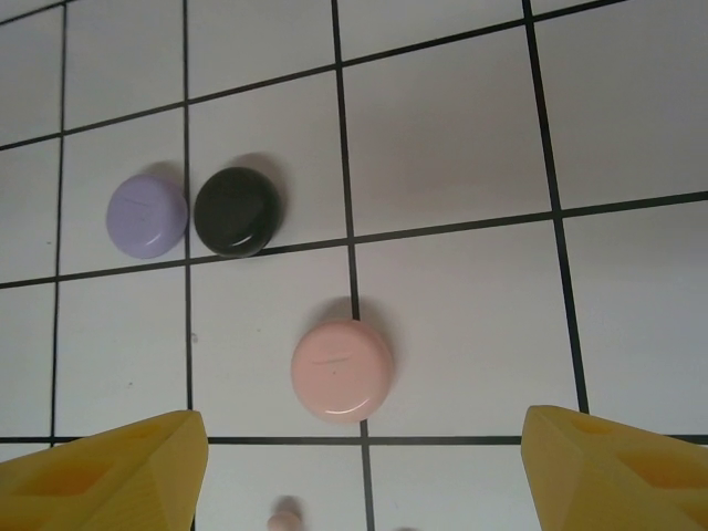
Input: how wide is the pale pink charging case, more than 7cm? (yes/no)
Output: No.
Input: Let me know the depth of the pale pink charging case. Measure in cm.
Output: 20.0
